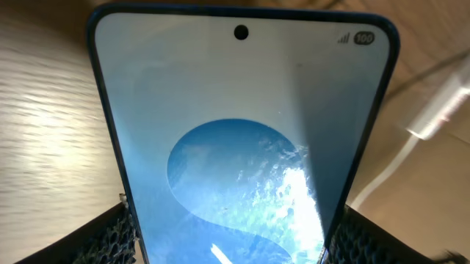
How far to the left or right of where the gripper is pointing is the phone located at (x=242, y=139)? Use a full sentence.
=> The left/right gap between the gripper fingers and the phone located at (x=242, y=139) measures 0.1 inches to the right.
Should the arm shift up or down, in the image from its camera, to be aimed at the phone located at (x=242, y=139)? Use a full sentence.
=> From the wrist cam's viewpoint, getting the tool on the phone located at (x=242, y=139) means going up.
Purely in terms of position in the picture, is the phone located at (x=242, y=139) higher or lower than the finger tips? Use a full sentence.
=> In the picture, the phone located at (x=242, y=139) appears higher than the finger tips.
